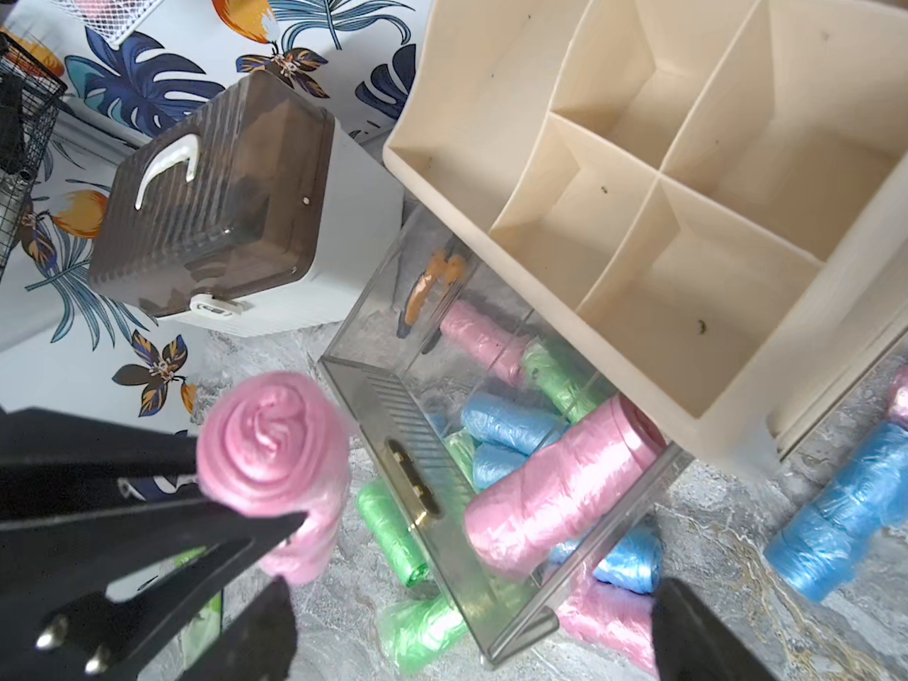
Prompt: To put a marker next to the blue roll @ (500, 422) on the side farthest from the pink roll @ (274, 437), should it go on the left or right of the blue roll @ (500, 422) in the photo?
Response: right

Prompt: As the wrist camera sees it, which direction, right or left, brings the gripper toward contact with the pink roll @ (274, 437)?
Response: left

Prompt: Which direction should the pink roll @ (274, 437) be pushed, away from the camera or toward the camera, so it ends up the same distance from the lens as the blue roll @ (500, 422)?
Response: away from the camera

